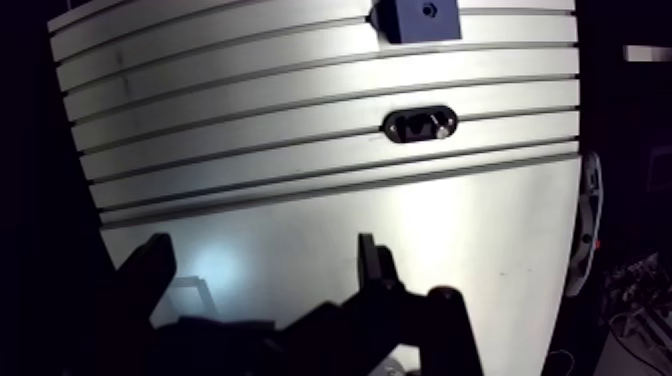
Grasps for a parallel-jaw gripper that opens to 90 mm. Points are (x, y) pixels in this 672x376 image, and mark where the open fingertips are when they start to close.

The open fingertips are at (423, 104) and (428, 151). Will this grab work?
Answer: Yes

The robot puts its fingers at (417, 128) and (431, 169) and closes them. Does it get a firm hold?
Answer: No

